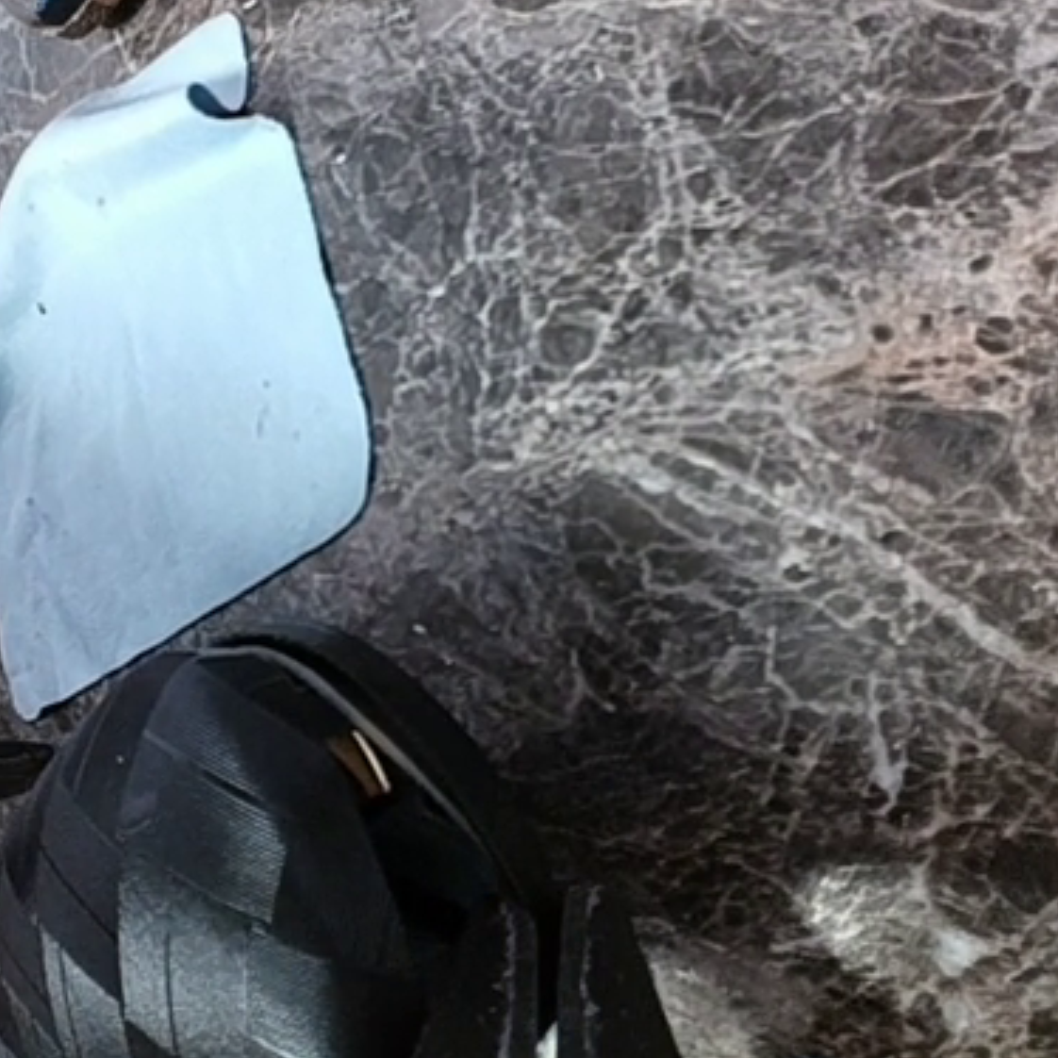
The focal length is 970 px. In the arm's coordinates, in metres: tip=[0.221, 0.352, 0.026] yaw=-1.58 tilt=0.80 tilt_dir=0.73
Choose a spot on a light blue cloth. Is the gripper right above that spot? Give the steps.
Light blue cloth: pixel (145, 388)
Spot straight below the gripper: (545, 932)
Gap right in the picture ≈ -0.103 m
Gap up in the picture ≈ 0.071 m
Picture right, in the arm's axes = (cos(yaw), sin(yaw)) = (cos(-1.58), sin(-1.58)) = (-0.009, -1.000)
Picture up, in the arm's axes = (-sin(yaw), cos(yaw)) = (1.000, -0.009)
Move = gap right · picture right + gap up · picture up = -0.103 · (-0.009, -1.000) + 0.071 · (1.000, -0.009) = (0.072, 0.102) m
Target = tip + move = (0.221, 0.352) + (0.072, 0.102) = (0.293, 0.454) m
Length of the move = √(0.072² + 0.102²) = 0.125 m
Lined up (within 0.02 m)? 0.125 ≥ 0.02, so no
